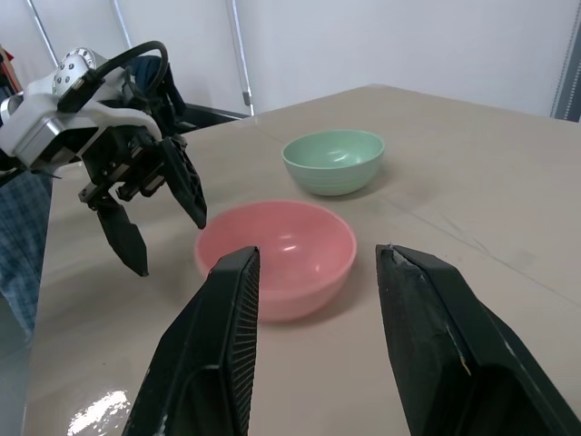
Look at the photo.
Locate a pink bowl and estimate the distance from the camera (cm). [277, 255], 33.7 cm
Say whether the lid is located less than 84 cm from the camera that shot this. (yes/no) I don't see any lid in this image.
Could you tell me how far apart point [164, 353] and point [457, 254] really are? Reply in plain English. Around 32.3 cm.
